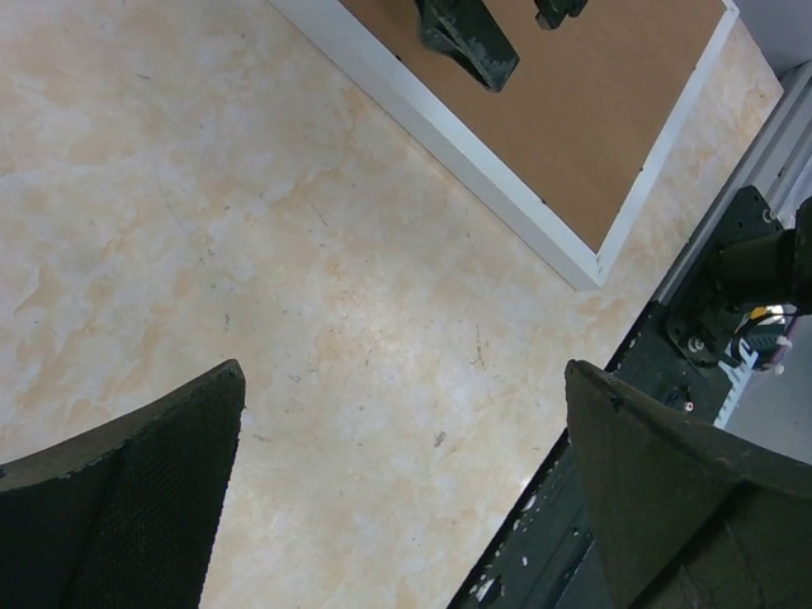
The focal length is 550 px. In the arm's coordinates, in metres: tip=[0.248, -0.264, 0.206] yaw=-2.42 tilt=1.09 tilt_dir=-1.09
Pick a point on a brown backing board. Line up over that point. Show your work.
Brown backing board: at (569, 126)
Where the gripper would land: (270, 386)
Offset right in the image ≈ 0.216 m
Offset up in the image ≈ 0.202 m
Image right, in the arm's axes = (cos(yaw), sin(yaw)) = (cos(-2.42), sin(-2.42)) = (-0.751, -0.661)
Image up, in the arm's axes = (-sin(yaw), cos(yaw)) = (0.661, -0.751)
Move = offset right * image right + offset up * image up = 0.216 * (-0.751, -0.661) + 0.202 * (0.661, -0.751) = (-0.029, -0.294) m
Target = tip + move = (0.248, -0.264) + (-0.029, -0.294) = (0.219, -0.558) m
Distance to move = sqrt((-0.029)^2 + (-0.294)^2) = 0.295 m
Lined up to begin with (within 0.02 m)? 0.295 >= 0.02, so no
